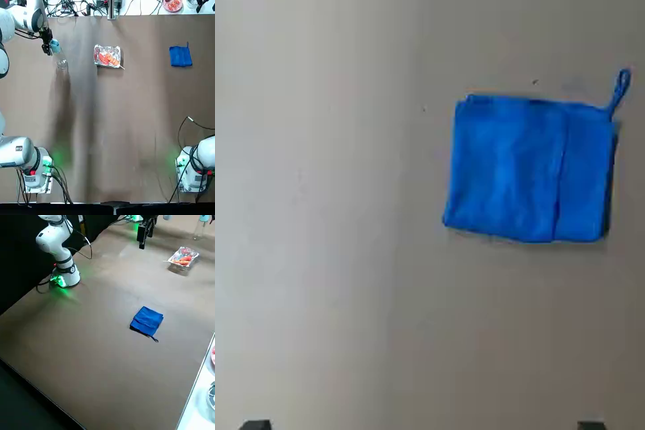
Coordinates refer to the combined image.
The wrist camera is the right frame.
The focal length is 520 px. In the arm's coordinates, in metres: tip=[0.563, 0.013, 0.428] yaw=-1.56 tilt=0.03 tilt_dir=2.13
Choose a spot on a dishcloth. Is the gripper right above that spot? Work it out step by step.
Dishcloth: at (531, 167)
Going straight down, the gripper lands at: (461, 244)
Offset right in the picture ~ 0.076 m
Offset up in the picture ~ 0.084 m
Picture right, in the arm's axes = (cos(yaw), sin(yaw)) = (cos(-1.56), sin(-1.56)) = (0.011, -1.000)
Picture up, in the arm's axes = (-sin(yaw), cos(yaw)) = (1.000, 0.011)
Move = offset right * picture right + offset up * picture up = 0.076 * (0.011, -1.000) + 0.084 * (1.000, 0.011) = (0.085, -0.075) m
Goal = tip + move = (0.563, 0.013) + (0.085, -0.075) = (0.648, -0.062) m
Length of the move = sqrt(0.085**2 + (-0.075)**2) = 0.113 m
Lined up (within 0.02 m)? 0.113 >= 0.02, so no
